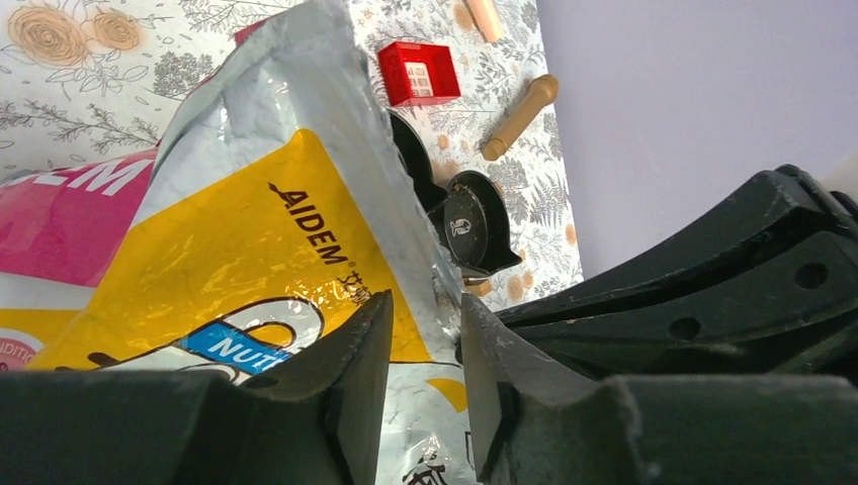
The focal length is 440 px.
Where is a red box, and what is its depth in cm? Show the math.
Position in the image: (421, 56)
Edges: (410, 43), (426, 105)
Span in pixels = sqrt((426 - 410)^2 + (105 - 43)^2) = 64 px
Actual span: about 7.4 cm
Distance = focal length * actual span / span in pixels = 440 * 7.4 / 64 = 50.9 cm
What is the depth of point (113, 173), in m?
0.173
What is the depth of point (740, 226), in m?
0.133
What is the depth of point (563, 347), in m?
0.149
